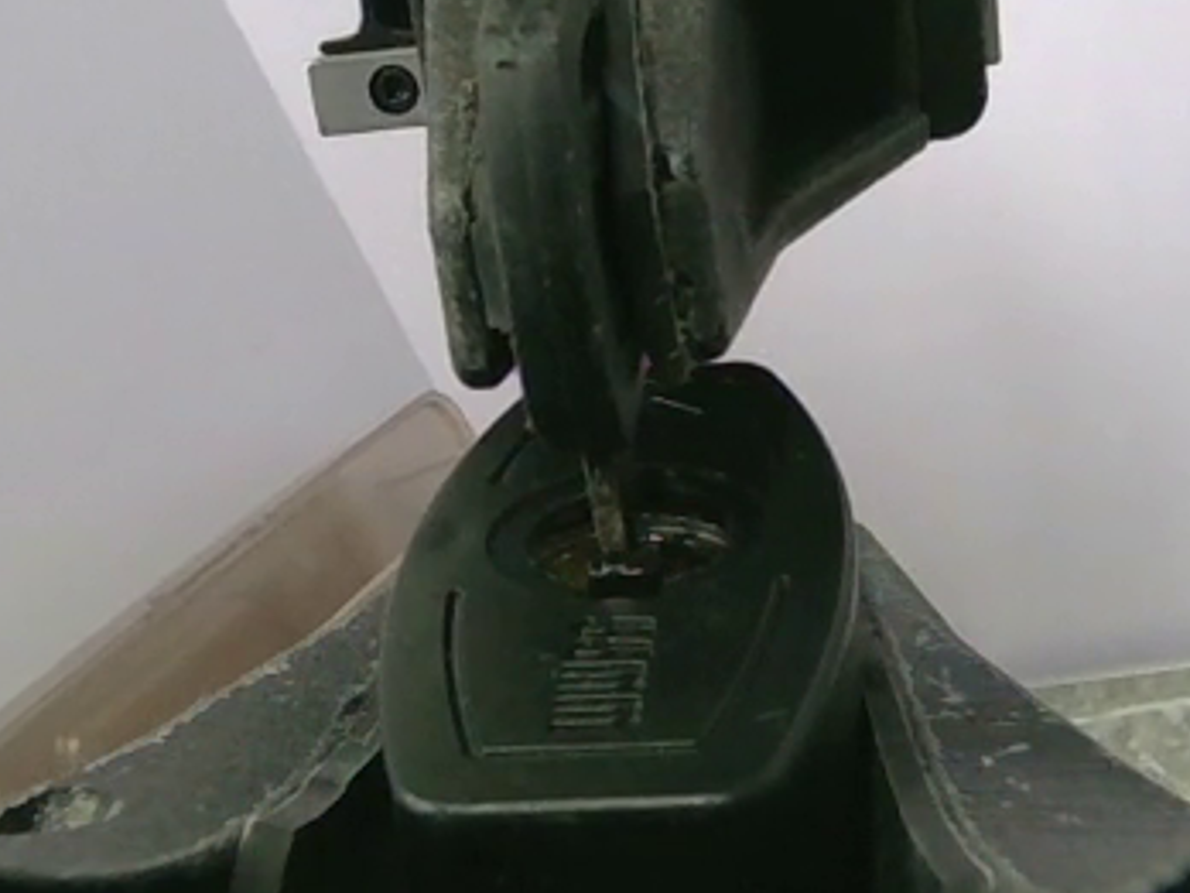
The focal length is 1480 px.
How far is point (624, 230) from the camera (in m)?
0.092
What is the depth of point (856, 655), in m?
0.100
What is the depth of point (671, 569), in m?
0.101
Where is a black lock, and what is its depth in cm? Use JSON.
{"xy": [624, 696], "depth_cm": 9.1}
